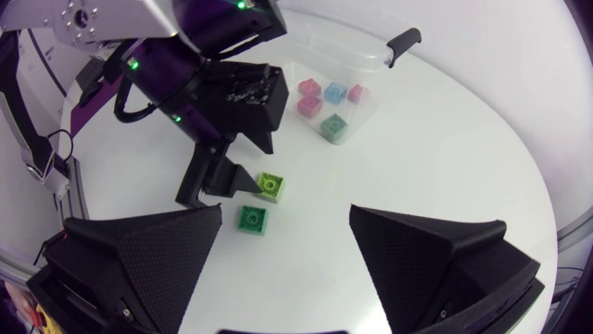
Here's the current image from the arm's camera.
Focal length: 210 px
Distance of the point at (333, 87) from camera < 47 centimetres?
Yes
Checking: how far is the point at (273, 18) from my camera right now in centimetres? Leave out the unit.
10.6
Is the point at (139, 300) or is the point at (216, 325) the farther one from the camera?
point at (216, 325)
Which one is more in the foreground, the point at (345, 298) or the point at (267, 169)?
point at (345, 298)
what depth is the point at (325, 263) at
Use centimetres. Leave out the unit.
23.5
